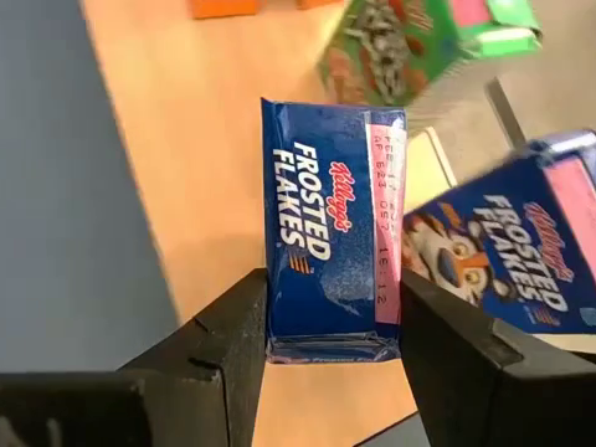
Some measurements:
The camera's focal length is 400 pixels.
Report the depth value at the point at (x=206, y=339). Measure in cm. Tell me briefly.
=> 6.7 centimetres, roughly.
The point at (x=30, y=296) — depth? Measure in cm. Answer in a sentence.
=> I'd estimate 23.4 centimetres.
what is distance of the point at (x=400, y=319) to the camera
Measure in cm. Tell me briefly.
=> 9.6 centimetres.
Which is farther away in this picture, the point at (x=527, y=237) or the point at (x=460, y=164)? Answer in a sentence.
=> The point at (x=460, y=164) is the more distant one.
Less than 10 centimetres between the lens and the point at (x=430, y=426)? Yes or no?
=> Yes.
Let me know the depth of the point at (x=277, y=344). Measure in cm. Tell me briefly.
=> Looks like 9.6 centimetres.
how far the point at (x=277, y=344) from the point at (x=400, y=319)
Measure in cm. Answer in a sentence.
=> That's roughly 3.0 centimetres.
